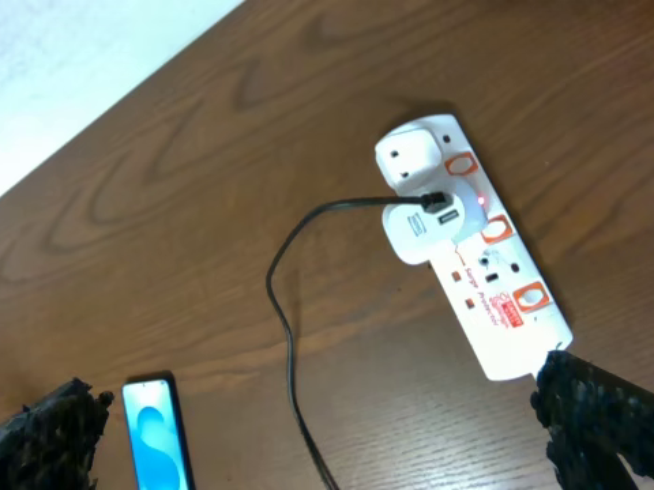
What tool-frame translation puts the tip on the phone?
Left 15.7 centimetres, down 31.8 centimetres, forward 27.5 centimetres.
